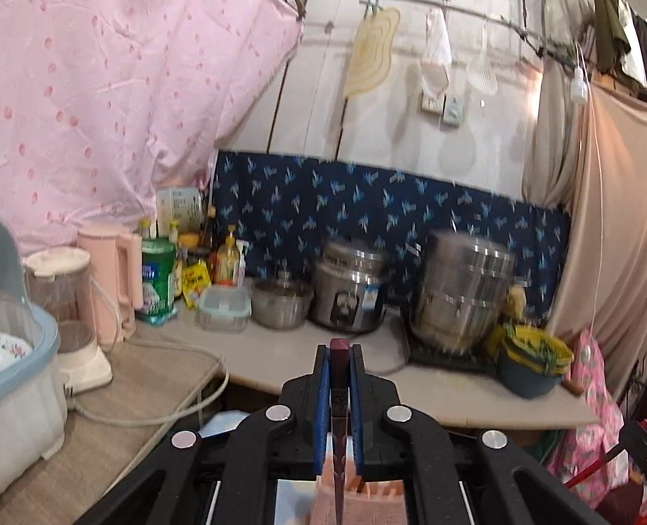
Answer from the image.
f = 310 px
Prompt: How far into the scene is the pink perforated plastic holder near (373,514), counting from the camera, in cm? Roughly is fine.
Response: It's about 27 cm away.

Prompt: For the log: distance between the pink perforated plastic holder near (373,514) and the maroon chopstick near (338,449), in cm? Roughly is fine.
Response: approx 28 cm

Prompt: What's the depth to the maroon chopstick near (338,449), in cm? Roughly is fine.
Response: That's 11 cm.

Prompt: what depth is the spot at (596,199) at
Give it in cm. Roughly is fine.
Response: The spot at (596,199) sits about 80 cm away.

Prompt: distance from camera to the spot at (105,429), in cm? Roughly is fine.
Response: I'd estimate 33 cm.

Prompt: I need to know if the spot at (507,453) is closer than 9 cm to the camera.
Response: Yes.

